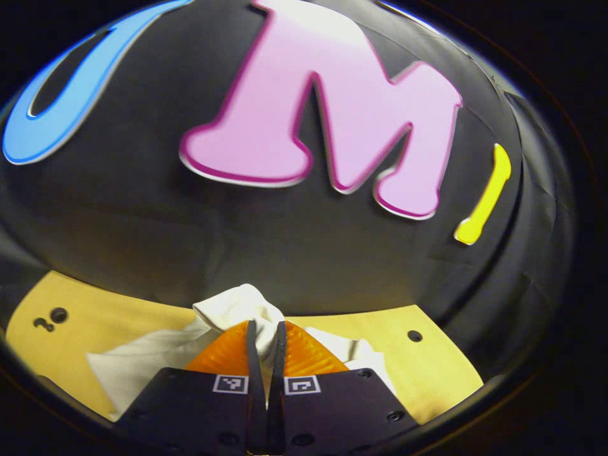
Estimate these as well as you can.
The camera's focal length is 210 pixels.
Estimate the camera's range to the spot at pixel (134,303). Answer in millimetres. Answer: About 281 millimetres
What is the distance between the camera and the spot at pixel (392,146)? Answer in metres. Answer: About 0.196 metres
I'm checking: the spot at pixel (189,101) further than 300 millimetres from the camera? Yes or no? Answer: No
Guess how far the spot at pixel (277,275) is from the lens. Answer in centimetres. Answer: About 28.8 centimetres
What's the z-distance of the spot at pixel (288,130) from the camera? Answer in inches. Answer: About 6.4 inches
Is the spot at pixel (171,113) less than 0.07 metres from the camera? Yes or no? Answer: No
